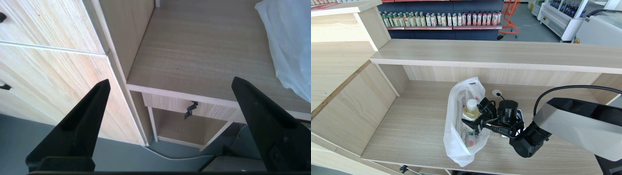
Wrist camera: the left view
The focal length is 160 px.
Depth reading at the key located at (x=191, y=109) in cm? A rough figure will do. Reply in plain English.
Somewhere near 39 cm.

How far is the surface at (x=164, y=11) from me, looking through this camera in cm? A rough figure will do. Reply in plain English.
Roughly 50 cm from the viewpoint.

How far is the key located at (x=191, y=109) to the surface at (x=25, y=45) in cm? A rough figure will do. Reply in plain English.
Around 37 cm, point to point.

